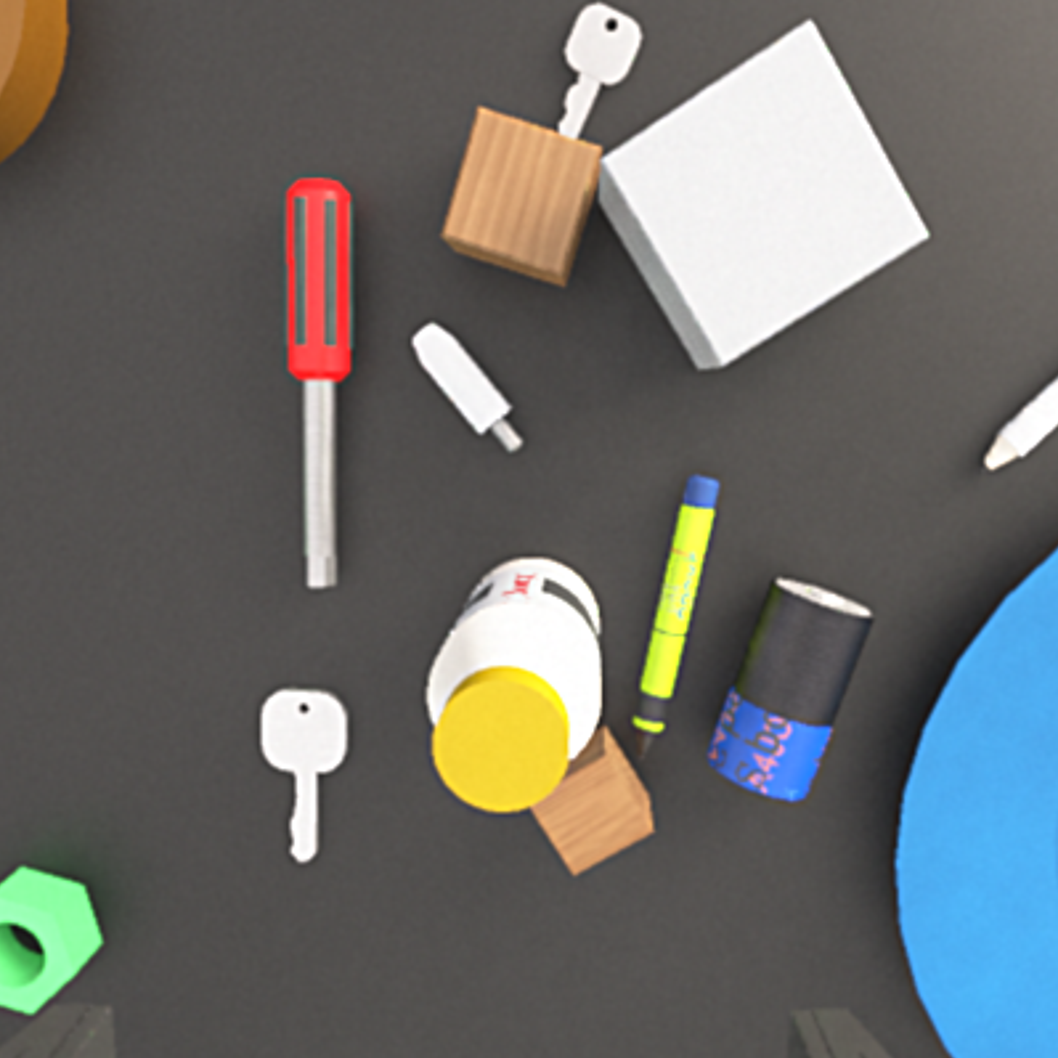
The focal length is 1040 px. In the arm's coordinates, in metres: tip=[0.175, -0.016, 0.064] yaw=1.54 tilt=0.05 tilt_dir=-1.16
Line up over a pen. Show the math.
Pen: at (674, 608)
Going straight down, the gripper lands at: (520, 718)
Offset right in the image ≈ 0.042 m
Offset up in the image ≈ 0.001 m
Image right, in the arm's axes = (cos(yaw), sin(yaw)) = (cos(1.54), sin(1.54)) = (0.031, 1.000)
Image up, in the arm's axes = (-sin(yaw), cos(yaw)) = (-1.000, 0.031)
Move = offset right × image right + offset up × image up = 0.042 × (0.031, 1.000) + 0.001 × (-1.000, 0.031) = (0.000, 0.042) m
Goal = tip + move = (0.175, -0.016) + (0.000, 0.042) = (0.175, 0.026) m
Length of the move = √(0.000² + 0.042²) = 0.042 m
Already lined up (within 0.02 m)? 0.042 ≥ 0.02, so no
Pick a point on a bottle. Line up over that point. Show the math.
Bottle: at (515, 685)
Going straight down, the gripper lands at: (520, 718)
Offset right in the image ≈ -0.001 m
Offset up in the image ≈ 0.007 m
Image right, in the arm's axes = (cos(yaw), sin(yaw)) = (cos(1.54), sin(1.54)) = (0.031, 1.000)
Image up, in the arm's axes = (-sin(yaw), cos(yaw)) = (-1.000, 0.031)
Move = offset right × image right + offset up × image up = -0.001 × (0.031, 1.000) + 0.007 × (-1.000, 0.031) = (-0.007, -0.001) m
Goal = tip + move = (0.175, -0.016) + (-0.007, -0.001) = (0.168, -0.017) m
Length of the move = √((-0.007)² + (-0.001)²) = 0.007 m
Already lined up (within 0.02 m)? 0.007 < 0.02, so yes
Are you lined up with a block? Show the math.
Block: at (595, 804)
Going straight down, the gripper lands at: (520, 718)
Offset right in the image ≈ 0.018 m
Offset up in the image ≈ -0.057 m
Image right, in the arm's axes = (cos(yaw), sin(yaw)) = (cos(1.54), sin(1.54)) = (0.031, 1.000)
Image up, in the arm's axes = (-sin(yaw), cos(yaw)) = (-1.000, 0.031)
Move = offset right × image right + offset up × image up = 0.018 × (0.031, 1.000) + (-0.057) × (-1.000, 0.031) = (0.058, 0.016) m
Goal = tip + move = (0.175, -0.016) + (0.058, 0.016) = (0.233, 0.000) m
Length of the move = √(0.058² + 0.016²) = 0.060 m
Lined up (within 0.02 m)? 0.060 ≥ 0.02, so no
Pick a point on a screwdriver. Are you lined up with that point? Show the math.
Screwdriver: at (319, 348)
Going straight down, the gripper lands at: (520, 718)
Offset right in the image ≈ -0.068 m
Offset up in the image ≈ 0.081 m
Image right, in the arm's axes = (cos(yaw), sin(yaw)) = (cos(1.54), sin(1.54)) = (0.031, 1.000)
Image up, in the arm's axes = (-sin(yaw), cos(yaw)) = (-1.000, 0.031)
Move = offset right × image right + offset up × image up = -0.068 × (0.031, 1.000) + 0.081 × (-1.000, 0.031) = (-0.083, -0.065) m
Goal = tip + move = (0.175, -0.016) + (-0.083, -0.065) = (0.092, -0.081) m
Length of the move = √((-0.083)² + (-0.065)²) = 0.105 m
Lined up (within 0.02 m)? 0.105 ≥ 0.02, so no
